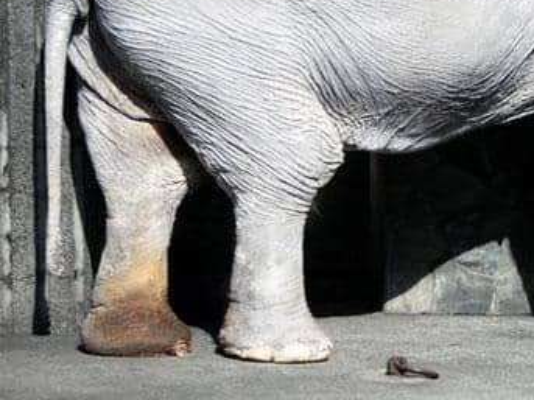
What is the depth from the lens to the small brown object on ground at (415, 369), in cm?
1486.2
